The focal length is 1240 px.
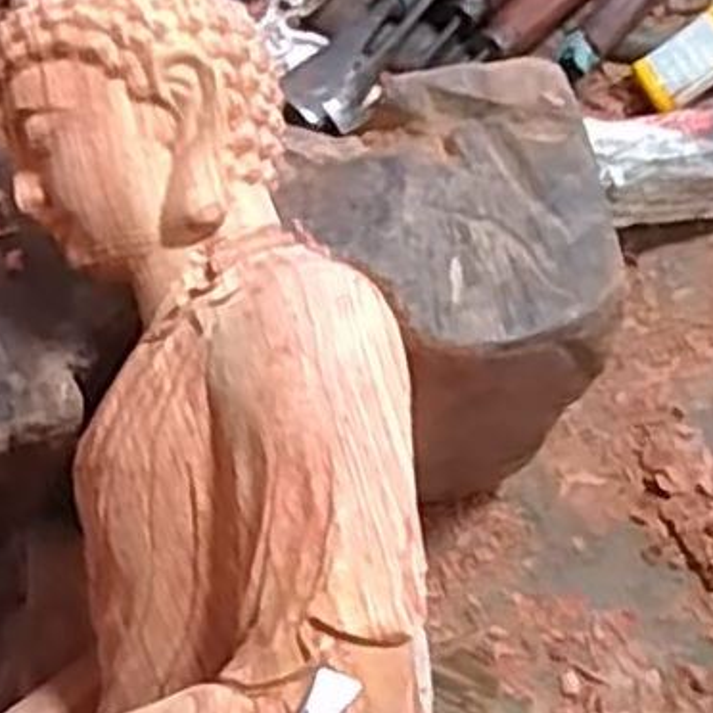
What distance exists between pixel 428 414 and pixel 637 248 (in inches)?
8.11

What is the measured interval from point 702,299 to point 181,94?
1.007 feet

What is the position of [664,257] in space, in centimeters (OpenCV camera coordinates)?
(13.1, -4.1, 54.4)

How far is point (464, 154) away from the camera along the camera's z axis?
376 mm

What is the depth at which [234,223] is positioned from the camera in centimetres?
31.1

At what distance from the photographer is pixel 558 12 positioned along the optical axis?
0.511 metres

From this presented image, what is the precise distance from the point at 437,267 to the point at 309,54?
0.167m

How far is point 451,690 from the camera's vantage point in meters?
0.435

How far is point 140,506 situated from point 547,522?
0.255 m

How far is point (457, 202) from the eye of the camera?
367 mm

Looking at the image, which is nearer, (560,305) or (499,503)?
(560,305)

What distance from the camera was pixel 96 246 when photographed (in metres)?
0.311

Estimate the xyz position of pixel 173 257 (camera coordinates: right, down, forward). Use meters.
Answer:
(-0.046, -0.024, 0.309)

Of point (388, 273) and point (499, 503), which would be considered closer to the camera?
point (388, 273)

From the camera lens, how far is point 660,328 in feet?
1.754

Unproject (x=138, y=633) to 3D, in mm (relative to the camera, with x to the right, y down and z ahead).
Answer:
(-52, 66, 290)

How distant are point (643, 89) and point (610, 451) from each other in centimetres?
14.5

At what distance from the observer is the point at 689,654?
0.485 m

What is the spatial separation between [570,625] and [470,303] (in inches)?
7.43

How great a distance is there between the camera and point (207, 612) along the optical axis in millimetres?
280
